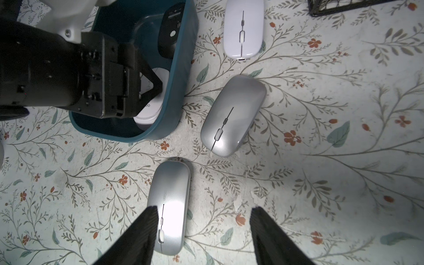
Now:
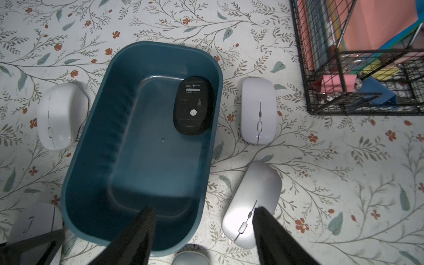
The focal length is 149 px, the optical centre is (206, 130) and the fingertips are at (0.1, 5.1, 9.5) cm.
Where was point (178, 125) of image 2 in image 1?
[161, 50]
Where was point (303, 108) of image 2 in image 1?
[303, 13]
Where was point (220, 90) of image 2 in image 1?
[193, 5]
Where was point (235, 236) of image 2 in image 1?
[212, 144]
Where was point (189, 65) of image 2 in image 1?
out of view
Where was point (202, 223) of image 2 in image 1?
[186, 139]
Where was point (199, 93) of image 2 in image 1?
[179, 16]
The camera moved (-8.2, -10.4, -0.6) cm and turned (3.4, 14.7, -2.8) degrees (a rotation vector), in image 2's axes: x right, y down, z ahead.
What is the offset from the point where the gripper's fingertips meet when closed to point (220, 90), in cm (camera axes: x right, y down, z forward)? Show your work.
In image 1: (193, 5)
Lens distortion: small
Without the rotation = (193, 5) rotated by (-3.4, -14.7, 2.8) degrees = (160, 12)
Parallax in y = 12 - 90 = -78 px
Pixels from centre = 12 - 130 = -118 px
Depth = (focal length * move down - pixels from centre * move ahead) / parallax = (149 * (-10.4) - (-118) * (-0.6)) / (-78) = (-1549.6 - 70.8) / (-78) = -1620.4 / (-78) = 20.8 cm
Right of the camera ≈ 2.0 cm
Down from the camera ≈ -5.3 cm
Offset = (right, down, depth) - fingertips = (2.0, -5.3, 20.8) - (0.1, 5.1, 9.5) = (1.9, -10.4, 11.3) cm
Between the fingers? no
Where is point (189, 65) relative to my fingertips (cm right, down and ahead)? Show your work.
In image 1: out of view, so can't triangulate
Depth by eye ≈ 23.8 cm
Right of the camera ≈ -2.7 cm
Down from the camera ≈ -9.8 cm
Offset = (right, down, depth) - fingertips = (-2.7, -9.8, 23.8) - (0.1, 5.1, 9.5) = (-2.8, -14.9, 14.3) cm
Between the fingers? no
